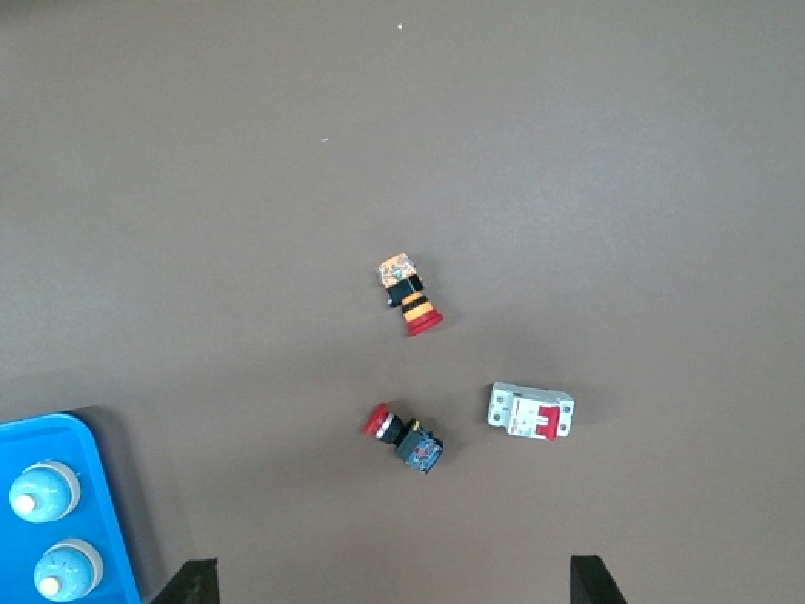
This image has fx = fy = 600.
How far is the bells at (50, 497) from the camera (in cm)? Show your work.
Physical span ≈ 6.2 cm
Edges: (23, 471), (67, 514)
Span in pixels = √((67 − 23)² + (514 − 471)²) = 62 px
Depth = focal length × physical span ÷ span in pixels = 600 × 6.2 ÷ 62 = 60.0 cm
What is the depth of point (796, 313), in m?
0.58
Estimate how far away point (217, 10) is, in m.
0.57
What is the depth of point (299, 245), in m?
0.60
